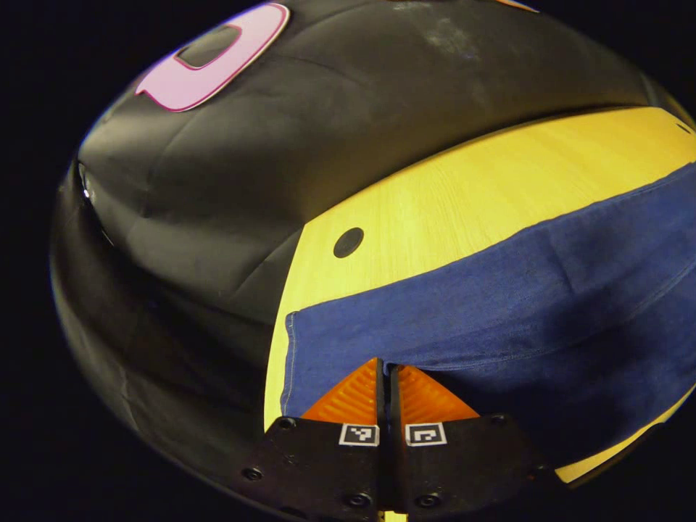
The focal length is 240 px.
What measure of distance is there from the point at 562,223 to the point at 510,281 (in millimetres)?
73

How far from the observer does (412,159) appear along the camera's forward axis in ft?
1.202

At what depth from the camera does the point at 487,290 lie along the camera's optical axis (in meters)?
0.145

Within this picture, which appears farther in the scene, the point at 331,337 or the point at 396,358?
the point at 331,337

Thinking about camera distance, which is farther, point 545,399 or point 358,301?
point 358,301

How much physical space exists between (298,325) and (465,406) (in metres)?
0.237

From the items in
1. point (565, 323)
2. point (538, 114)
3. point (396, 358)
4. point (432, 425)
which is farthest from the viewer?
point (538, 114)

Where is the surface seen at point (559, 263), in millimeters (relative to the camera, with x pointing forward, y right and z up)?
(111, 144, -1)

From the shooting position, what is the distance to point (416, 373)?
0.109 metres

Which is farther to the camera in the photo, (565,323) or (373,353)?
(373,353)

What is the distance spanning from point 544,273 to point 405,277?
130 millimetres

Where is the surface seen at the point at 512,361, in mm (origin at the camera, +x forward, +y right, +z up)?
(101, 95, -70)

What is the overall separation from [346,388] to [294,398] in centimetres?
15.9

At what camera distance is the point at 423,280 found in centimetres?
19.4

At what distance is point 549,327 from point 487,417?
0.086 meters

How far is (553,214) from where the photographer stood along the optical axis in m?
0.142

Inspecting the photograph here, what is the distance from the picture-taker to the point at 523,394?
82 millimetres

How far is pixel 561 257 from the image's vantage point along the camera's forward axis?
0.111m

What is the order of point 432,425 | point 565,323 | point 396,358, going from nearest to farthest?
point 432,425 → point 565,323 → point 396,358

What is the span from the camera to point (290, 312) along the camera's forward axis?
1.083 feet

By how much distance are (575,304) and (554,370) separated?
0.163 feet

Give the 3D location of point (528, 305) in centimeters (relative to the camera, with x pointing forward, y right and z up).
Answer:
(11.4, 11.6, -3.3)

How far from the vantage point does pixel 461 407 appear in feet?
0.226
